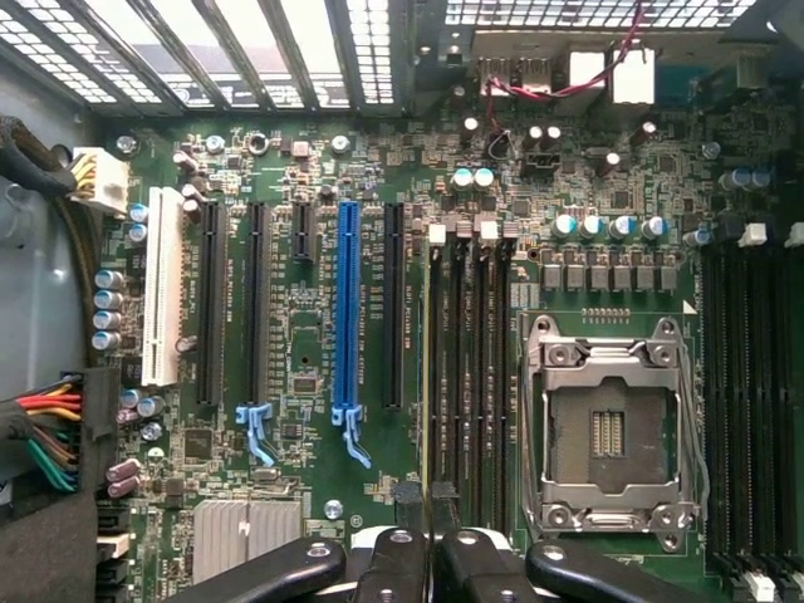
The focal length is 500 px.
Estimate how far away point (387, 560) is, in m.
0.089
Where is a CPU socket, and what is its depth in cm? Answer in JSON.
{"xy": [607, 417], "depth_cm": 21.8}
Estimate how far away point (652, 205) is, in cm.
22.6
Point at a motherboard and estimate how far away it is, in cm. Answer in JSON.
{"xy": [358, 308], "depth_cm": 22.3}
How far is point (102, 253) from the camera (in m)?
0.227
